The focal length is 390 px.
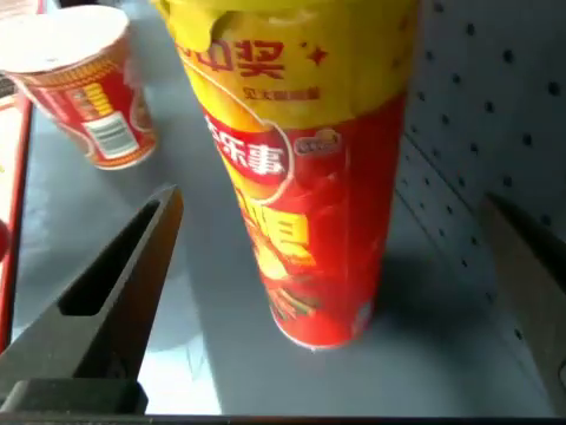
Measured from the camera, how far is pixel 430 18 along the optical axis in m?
0.184

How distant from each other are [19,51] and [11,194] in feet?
0.430

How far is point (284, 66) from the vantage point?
0.269ft

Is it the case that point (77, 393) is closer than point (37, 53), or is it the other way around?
point (77, 393)

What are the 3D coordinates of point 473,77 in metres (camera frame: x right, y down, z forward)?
(0.088, -0.062, 0.171)

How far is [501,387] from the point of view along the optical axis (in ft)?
0.685

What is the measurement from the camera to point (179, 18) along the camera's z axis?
81mm

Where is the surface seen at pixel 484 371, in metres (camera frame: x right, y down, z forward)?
(0.116, 0.092, 0.215)

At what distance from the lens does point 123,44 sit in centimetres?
28.1

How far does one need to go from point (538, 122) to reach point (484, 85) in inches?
1.22

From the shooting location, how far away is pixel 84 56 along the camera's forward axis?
26.5 centimetres

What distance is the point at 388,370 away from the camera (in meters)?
0.224

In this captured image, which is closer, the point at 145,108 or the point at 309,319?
the point at 309,319

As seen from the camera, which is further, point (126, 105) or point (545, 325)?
point (126, 105)

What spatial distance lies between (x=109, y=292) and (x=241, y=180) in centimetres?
5.2

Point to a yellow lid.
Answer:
(295, 1)

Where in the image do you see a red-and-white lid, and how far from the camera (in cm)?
(61, 39), 28.0 cm

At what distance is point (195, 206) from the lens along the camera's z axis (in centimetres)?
32.1

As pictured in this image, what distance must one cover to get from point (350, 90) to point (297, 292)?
0.355 ft
